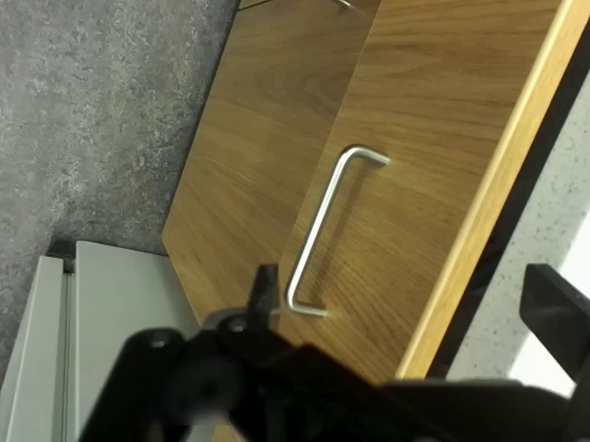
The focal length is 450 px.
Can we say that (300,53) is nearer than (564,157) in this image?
No

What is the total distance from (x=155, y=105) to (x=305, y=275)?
764 millimetres

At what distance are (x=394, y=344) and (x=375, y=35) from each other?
199 mm

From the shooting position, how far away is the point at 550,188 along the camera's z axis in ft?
0.659

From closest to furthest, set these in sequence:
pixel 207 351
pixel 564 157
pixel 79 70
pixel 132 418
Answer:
pixel 132 418
pixel 207 351
pixel 564 157
pixel 79 70

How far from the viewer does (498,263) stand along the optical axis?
0.215 metres

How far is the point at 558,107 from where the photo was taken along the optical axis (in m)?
0.206

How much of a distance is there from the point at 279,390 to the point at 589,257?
161 millimetres

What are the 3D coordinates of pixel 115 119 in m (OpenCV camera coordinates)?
(-0.363, -0.207, 0.931)

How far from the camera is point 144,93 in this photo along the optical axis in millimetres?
933

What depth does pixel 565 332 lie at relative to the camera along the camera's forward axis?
0.130 meters

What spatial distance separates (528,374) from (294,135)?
33.7 centimetres

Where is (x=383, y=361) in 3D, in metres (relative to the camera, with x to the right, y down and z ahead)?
(0.045, 0.072, 0.227)

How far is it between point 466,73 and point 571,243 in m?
0.095

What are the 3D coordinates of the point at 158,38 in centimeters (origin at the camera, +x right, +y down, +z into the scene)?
(-27.2, -36.4, 91.0)

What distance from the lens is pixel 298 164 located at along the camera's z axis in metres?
0.451

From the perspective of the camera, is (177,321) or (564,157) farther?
(177,321)

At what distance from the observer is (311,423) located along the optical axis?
84 millimetres

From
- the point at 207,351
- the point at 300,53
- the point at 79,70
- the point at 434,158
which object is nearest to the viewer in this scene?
the point at 207,351

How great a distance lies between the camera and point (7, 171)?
0.894 m

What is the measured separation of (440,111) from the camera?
23.0 cm

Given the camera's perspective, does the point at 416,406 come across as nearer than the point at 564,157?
Yes

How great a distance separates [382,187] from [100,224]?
0.870 m
